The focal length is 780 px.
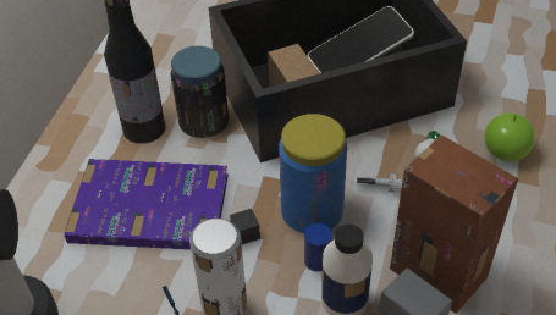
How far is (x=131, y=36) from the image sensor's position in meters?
0.98

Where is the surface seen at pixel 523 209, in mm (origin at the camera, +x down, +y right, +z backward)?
(67, 318, -995)

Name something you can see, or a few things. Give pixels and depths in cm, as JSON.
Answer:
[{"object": "book", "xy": [144, 203], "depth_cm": 99.5}, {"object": "bottle", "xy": [131, 70], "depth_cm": 99.5}, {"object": "cylinder", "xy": [315, 246], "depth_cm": 90.0}, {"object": "jar", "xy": [199, 92], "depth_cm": 102.7}]

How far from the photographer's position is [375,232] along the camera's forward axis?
0.98 m

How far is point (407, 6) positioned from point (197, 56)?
335 mm

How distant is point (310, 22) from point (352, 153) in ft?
0.75

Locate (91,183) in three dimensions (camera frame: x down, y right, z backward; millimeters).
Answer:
(34, -241, -1020)

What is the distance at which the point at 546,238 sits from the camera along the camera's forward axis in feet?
3.16

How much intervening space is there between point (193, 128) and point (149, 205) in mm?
140

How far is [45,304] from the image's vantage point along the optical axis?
0.88 meters

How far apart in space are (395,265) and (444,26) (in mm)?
352

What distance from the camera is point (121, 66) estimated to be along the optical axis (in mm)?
991

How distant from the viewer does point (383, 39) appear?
107.4 cm

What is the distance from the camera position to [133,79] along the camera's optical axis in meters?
1.01

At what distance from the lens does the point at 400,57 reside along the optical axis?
1020 millimetres
